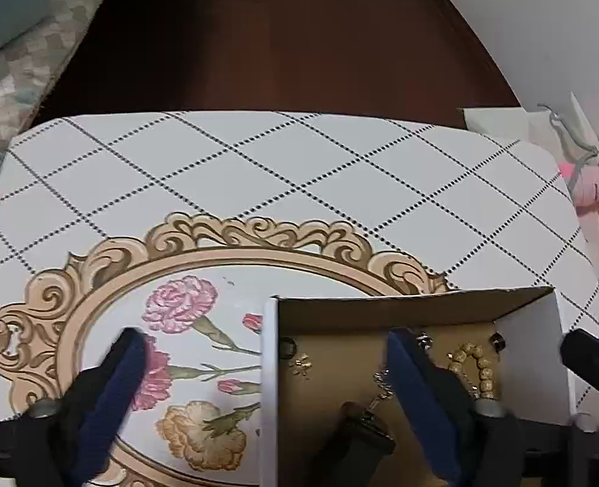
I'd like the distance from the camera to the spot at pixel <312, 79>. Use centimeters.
About 97.7 cm

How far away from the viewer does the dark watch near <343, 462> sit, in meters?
About 0.154 m

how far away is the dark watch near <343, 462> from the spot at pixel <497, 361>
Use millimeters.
About 151 mm

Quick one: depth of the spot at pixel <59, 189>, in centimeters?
About 25.0 cm

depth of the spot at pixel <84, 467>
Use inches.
About 2.3 in

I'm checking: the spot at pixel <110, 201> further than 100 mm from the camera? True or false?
True

